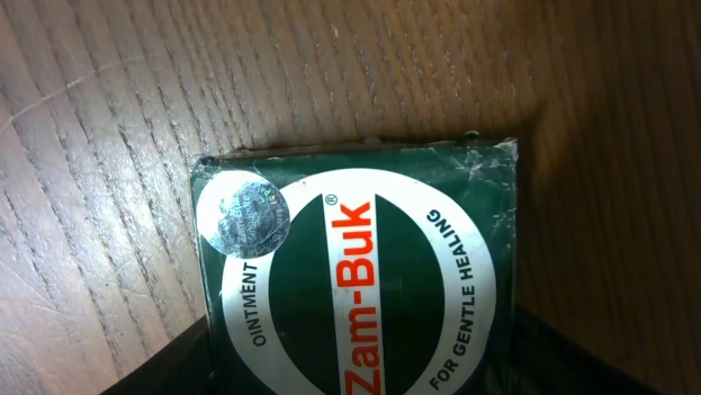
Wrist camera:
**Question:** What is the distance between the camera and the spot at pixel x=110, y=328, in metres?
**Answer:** 0.101

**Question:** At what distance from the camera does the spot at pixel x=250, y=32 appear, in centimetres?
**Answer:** 8.6

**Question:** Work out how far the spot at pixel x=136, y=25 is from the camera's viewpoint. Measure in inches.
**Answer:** 3.4

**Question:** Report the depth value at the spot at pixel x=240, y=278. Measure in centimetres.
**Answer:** 7.2

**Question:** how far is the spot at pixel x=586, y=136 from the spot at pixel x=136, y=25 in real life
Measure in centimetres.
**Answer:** 11.3

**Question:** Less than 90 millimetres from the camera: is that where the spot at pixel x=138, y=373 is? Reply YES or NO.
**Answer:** YES

